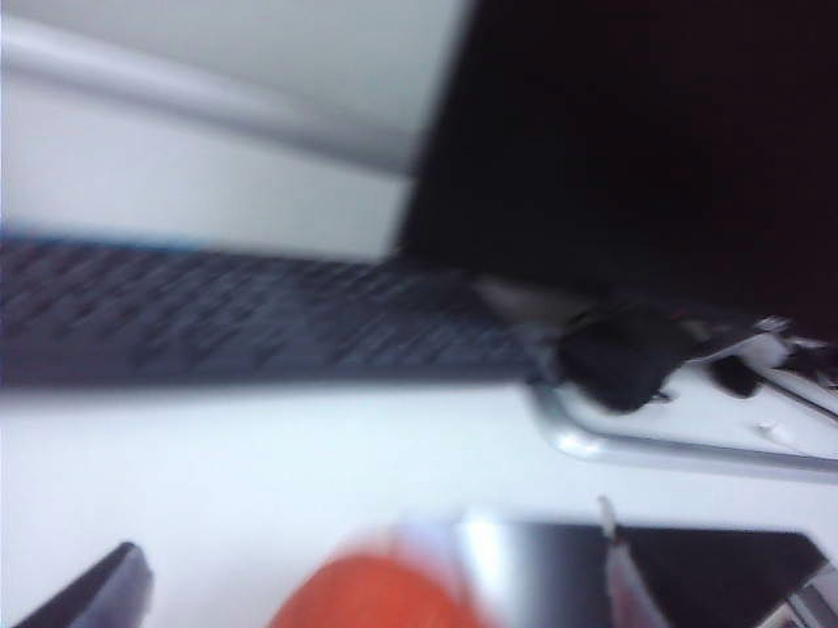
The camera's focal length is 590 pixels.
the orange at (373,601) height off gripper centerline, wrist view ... 67 mm down.
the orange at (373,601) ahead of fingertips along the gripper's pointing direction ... 39 mm.
